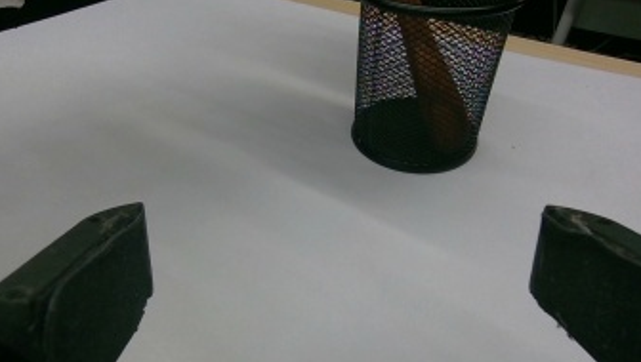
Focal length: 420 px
**Question:** Guess how far the point at (128, 174) is from the lens.
**Answer:** 257 mm.

**Question:** How far is the point at (157, 119) from me, looking through this camera?
**Answer:** 305 mm.

**Question:** What distance separates the point at (239, 265) from the camera?
**Answer:** 203 mm.

**Question:** The point at (475, 48) is how far from the camera?
**Answer:** 215 mm.

**Question:** Which is closest to the camera between the point at (552, 347) and the point at (342, 119)?
**Answer:** The point at (552, 347).

**Question:** What is the direct line distance between the point at (552, 347) and the point at (239, 265)?
**Answer:** 142 mm.

**Question:** Not the pixel distance, the real one: how far is the point at (342, 119) from the point at (624, 0)?
**Answer:** 1480 mm.

**Question:** the depth at the point at (624, 0)?
**Answer:** 1338 mm.

